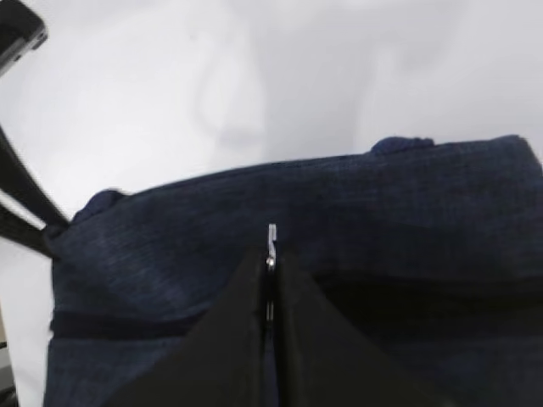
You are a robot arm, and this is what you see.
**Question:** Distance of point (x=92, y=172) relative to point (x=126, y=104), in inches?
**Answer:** Close to 3.0 inches.

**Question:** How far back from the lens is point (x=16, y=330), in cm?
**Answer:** Depth: 38.3 centimetres.

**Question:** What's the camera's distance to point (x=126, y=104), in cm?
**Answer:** That's 41.7 centimetres.

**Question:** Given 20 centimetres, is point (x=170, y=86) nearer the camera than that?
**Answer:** no

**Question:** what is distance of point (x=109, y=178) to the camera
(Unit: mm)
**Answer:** Somewhere near 398 millimetres.

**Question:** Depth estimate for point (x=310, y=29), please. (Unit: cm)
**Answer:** It's about 38.6 centimetres away.

